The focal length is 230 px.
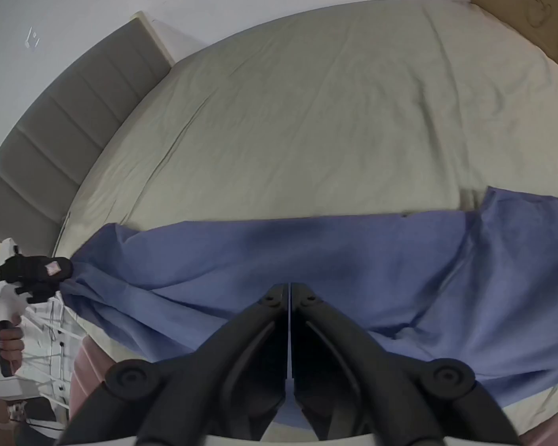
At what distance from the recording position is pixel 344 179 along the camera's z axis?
0.222 m

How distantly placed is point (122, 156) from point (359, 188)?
2.006 ft

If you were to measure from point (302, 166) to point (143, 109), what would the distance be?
73.7 centimetres

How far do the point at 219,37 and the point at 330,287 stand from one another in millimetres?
1174

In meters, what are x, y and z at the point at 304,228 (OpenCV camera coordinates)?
(0.024, 0.005, 0.210)

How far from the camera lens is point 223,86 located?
45.2 centimetres

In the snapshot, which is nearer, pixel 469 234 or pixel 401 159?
pixel 469 234

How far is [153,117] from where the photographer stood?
1.791ft

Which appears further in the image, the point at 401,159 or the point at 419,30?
the point at 419,30

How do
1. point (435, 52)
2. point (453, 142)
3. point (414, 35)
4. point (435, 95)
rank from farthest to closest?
point (414, 35) → point (435, 52) → point (435, 95) → point (453, 142)

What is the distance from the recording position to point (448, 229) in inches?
5.93

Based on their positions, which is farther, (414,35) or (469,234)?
(414,35)

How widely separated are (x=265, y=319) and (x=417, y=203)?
0.174m

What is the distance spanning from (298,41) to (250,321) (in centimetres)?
62.9

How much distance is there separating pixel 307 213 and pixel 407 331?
0.139 m

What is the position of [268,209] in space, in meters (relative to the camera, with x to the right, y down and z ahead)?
(-0.012, -0.014, 0.242)

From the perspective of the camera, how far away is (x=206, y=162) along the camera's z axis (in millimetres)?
325

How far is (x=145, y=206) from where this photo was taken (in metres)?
0.338

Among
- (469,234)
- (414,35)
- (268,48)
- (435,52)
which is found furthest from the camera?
(268,48)

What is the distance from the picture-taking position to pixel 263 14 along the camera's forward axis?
0.683 metres

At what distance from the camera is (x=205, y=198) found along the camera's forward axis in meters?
0.287

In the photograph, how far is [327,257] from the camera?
190 mm

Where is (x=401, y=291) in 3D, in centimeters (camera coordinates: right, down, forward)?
(9.2, 5.5, 15.1)
